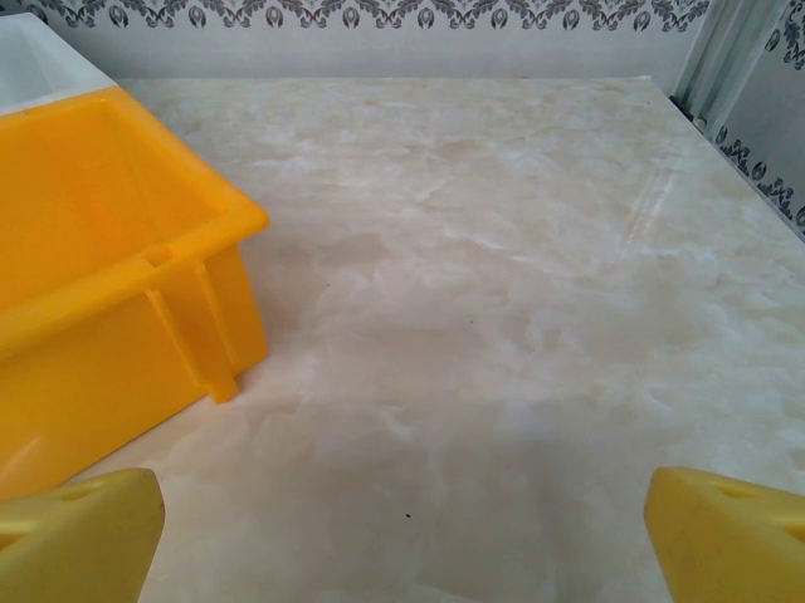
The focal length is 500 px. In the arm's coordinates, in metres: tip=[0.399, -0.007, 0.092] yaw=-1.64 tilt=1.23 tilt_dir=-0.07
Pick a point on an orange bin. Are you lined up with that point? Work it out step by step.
Orange bin: at (130, 319)
Spot straight below the gripper: below the picture
Error right in the picture ≈ -0.080 m
Error up in the picture ≈ 0.059 m
Picture right, in the arm's axes = (cos(yaw), sin(yaw)) = (cos(-1.64), sin(-1.64)) = (-0.069, -0.998)
Picture up, in the arm's axes = (-sin(yaw), cos(yaw)) = (0.998, -0.069)
Move = error right × picture right + error up × picture up = -0.080 × (-0.069, -0.998) + 0.059 × (0.998, -0.069) = (0.064, 0.076) m
Goal = tip + move = (0.399, -0.007) + (0.064, 0.076) = (0.463, 0.069) m
Distance to move = √(0.064² + 0.076²) = 0.099 m
Lined up (within 0.02 m)? 0.099 ≥ 0.02, so no
